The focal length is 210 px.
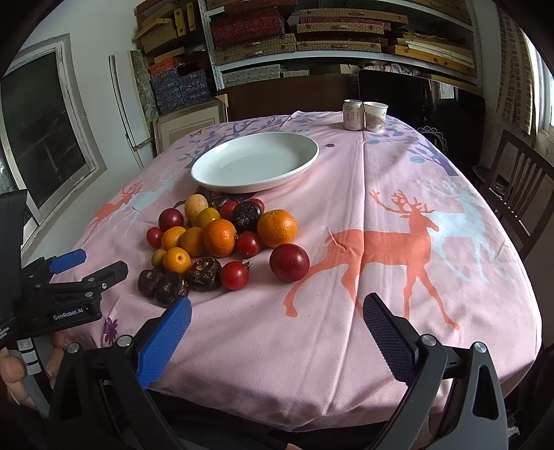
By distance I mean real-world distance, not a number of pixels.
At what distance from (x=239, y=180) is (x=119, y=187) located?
4.416ft

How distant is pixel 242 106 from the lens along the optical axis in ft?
4.060

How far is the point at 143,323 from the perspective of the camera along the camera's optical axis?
7.29 inches

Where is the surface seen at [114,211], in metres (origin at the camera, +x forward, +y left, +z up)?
(0.398, 0.391, 0.059)

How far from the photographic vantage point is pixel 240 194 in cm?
35.2

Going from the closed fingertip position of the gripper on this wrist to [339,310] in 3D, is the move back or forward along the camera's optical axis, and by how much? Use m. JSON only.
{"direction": "forward", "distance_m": 0.049}

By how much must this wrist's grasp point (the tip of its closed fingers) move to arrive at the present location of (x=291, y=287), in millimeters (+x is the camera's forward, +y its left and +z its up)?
(79, -12, -15)

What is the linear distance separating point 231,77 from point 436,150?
1.370m

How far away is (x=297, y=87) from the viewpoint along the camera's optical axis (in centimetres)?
110.1

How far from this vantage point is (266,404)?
126 mm

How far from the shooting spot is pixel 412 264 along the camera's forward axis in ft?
0.666

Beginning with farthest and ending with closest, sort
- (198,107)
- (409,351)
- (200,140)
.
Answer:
(198,107)
(200,140)
(409,351)

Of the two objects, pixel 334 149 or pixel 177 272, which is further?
pixel 334 149

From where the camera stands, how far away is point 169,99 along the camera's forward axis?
130.1 cm

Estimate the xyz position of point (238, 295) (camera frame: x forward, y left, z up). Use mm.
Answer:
(210, 41, -61)

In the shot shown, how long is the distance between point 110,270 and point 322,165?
1.258ft

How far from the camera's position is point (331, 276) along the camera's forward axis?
0.688 ft

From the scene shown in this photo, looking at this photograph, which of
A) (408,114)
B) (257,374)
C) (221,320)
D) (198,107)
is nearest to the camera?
(257,374)

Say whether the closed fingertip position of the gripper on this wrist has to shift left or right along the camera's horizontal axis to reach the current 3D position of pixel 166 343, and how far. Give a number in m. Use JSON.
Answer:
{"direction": "left", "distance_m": 0.051}

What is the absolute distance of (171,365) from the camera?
14.8 cm

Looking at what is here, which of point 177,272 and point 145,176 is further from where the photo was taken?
point 145,176

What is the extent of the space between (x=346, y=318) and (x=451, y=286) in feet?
0.421

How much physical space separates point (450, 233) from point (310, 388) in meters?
0.259

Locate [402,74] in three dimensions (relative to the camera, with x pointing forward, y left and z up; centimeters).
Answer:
(82.4, -73.2, 95.9)

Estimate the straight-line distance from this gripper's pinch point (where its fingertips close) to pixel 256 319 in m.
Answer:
0.070

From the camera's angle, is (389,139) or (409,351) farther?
(389,139)

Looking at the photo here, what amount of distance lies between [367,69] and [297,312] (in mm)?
1467
